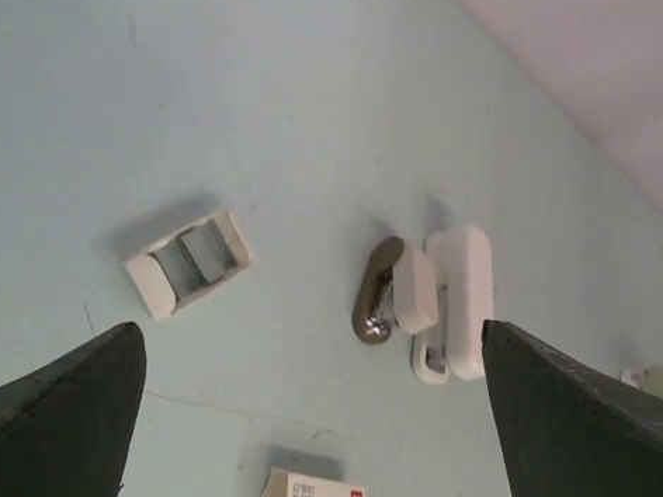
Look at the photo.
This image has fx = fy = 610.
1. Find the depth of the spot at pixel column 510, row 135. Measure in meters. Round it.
Close to 0.54 meters.
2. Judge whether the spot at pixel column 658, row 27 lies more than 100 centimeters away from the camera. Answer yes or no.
No.
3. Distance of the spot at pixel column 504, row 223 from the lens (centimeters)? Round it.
Depth: 50 centimeters.
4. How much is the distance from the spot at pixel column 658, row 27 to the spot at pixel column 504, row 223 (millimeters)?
Roughly 221 millimeters.
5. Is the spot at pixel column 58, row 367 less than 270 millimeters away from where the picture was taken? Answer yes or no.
Yes.
